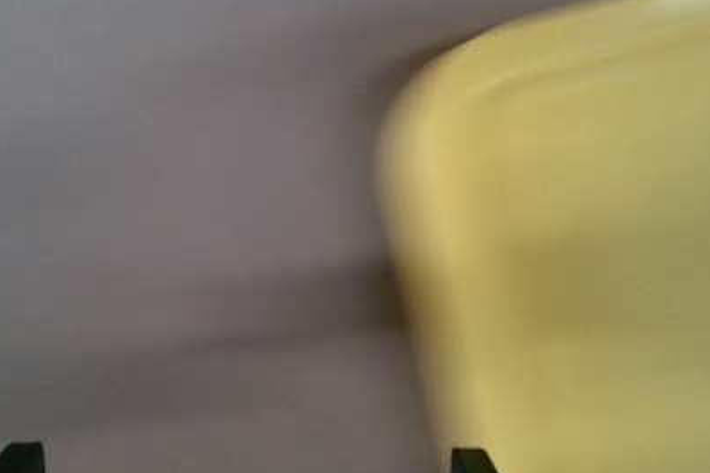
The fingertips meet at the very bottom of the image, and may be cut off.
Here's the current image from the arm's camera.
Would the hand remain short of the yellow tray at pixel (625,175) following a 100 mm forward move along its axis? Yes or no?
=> no
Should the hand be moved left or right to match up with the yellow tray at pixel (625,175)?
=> right
